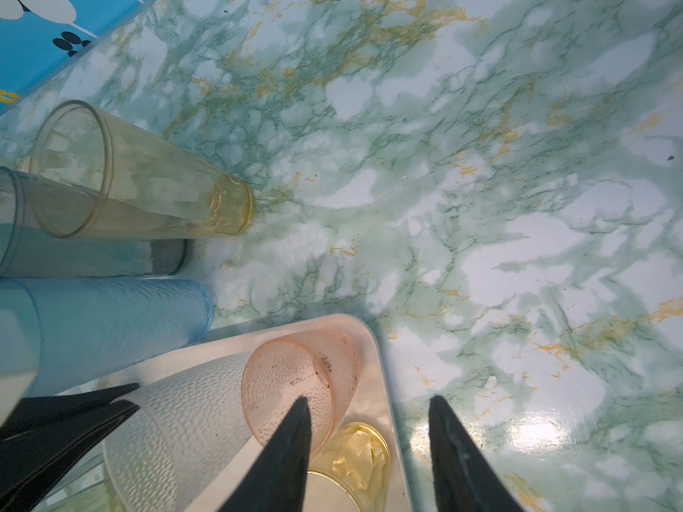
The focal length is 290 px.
Input: With the cream-white plastic tray at pixel column 369, row 408 as the reference, is the tall translucent blue plastic tumbler at pixel column 96, row 326 to its left or right in the image?
Output: left
Input: which way to slide the tall amber faceted tumbler at pixel column 116, row 184 so it lines up with the gripper, left or right in the photo?
Output: right
Input: Which way in the image, up or down, should the robot move the tall amber faceted tumbler at pixel column 116, row 184 to put it at the tall translucent blue plastic tumbler at pixel column 96, row 326?
Output: down
Input: From the cream-white plastic tray at pixel column 369, row 408, which vertical direction in the image leads to the tall translucent blue plastic tumbler at pixel column 96, row 326? Say up or down.
Output: up
